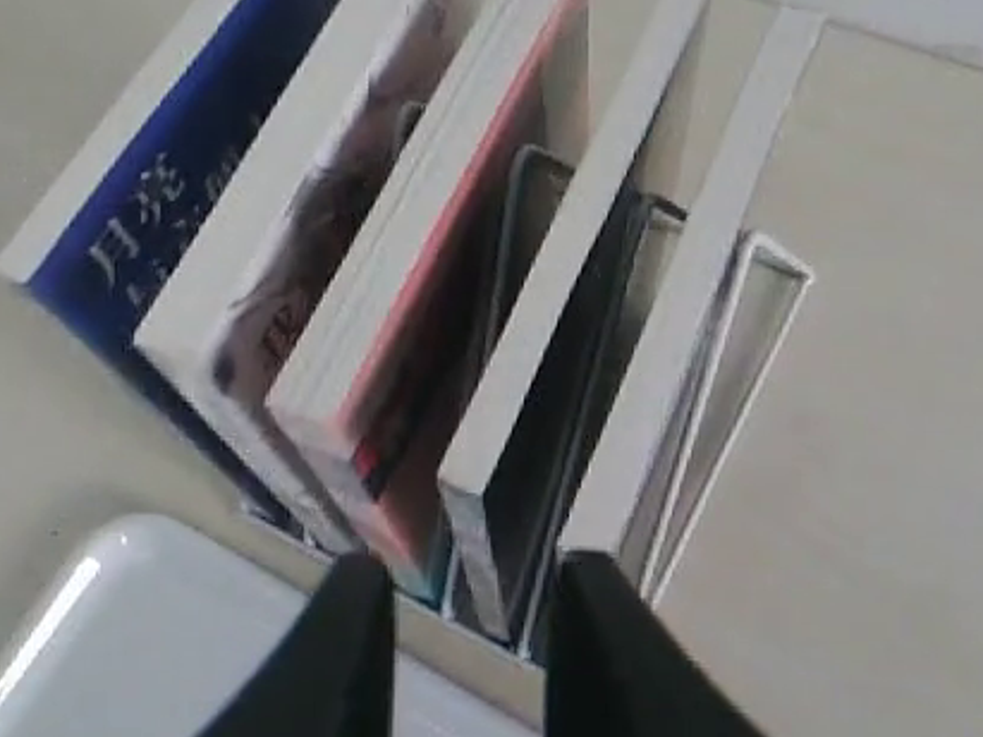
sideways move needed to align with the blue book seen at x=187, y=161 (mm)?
69 millimeters left
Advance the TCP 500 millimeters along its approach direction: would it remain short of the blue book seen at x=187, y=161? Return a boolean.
false
